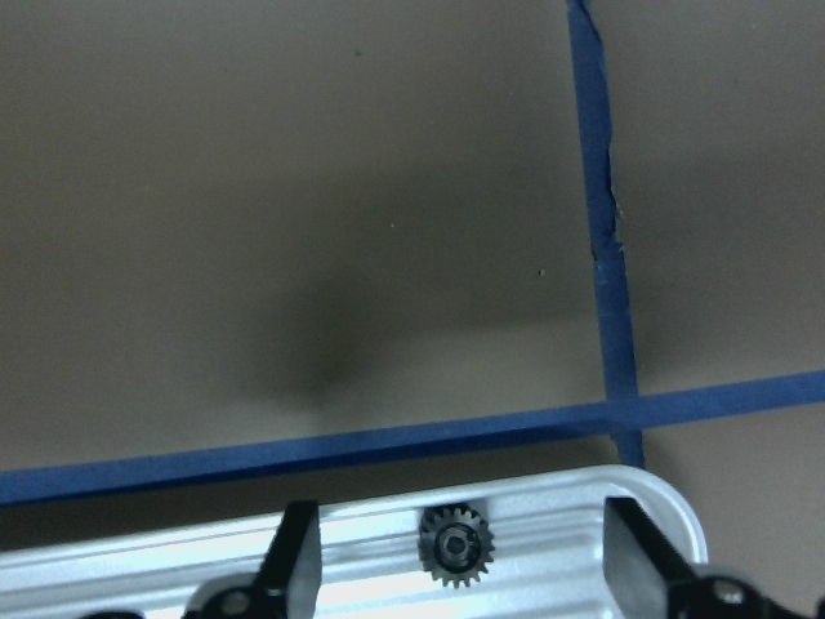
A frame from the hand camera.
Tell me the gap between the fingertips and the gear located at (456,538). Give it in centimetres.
0.9 centimetres
